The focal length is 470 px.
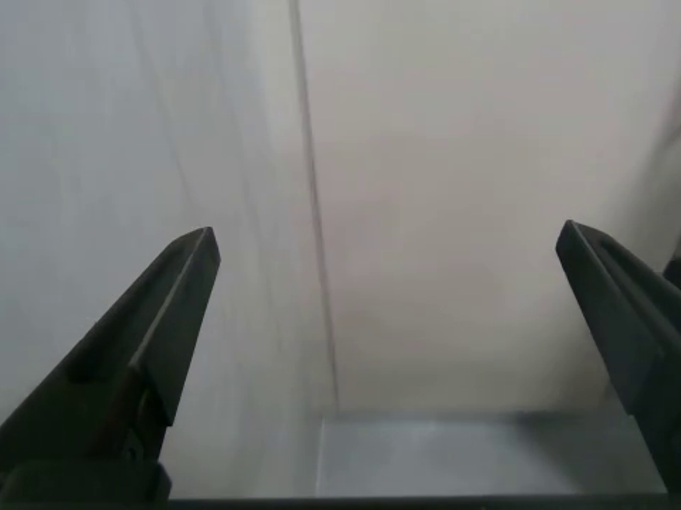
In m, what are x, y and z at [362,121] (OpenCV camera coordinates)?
(0.019, -0.114, 0.398)

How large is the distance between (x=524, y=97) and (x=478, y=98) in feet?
0.127

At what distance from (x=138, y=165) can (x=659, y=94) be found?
0.415m

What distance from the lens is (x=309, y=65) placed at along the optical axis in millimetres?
369

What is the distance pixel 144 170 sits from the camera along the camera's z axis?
21.5 centimetres

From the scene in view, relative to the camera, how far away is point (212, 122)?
284mm

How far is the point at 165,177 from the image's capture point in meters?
0.234

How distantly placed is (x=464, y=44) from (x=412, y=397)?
480 mm

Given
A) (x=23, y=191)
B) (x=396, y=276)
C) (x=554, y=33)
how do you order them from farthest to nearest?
(x=396, y=276) > (x=554, y=33) > (x=23, y=191)

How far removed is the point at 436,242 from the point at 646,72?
23.4 centimetres

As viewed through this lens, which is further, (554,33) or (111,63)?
(554,33)

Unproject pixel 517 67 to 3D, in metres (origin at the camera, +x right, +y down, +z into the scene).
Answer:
(0.142, -0.151, 0.370)

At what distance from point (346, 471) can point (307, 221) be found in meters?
0.459

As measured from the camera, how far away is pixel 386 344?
0.591m

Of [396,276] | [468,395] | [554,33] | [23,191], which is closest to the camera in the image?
[23,191]

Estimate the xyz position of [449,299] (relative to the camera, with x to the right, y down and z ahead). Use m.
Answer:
(0.127, 0.052, 0.540)

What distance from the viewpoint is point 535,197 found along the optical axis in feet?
1.484

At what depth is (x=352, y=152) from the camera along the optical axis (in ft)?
1.367

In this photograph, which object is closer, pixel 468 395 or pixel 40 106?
pixel 40 106

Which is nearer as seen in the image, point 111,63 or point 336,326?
point 111,63

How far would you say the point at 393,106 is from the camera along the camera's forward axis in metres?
0.391

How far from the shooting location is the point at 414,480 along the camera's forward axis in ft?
2.333

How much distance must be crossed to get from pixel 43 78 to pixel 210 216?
0.141 metres
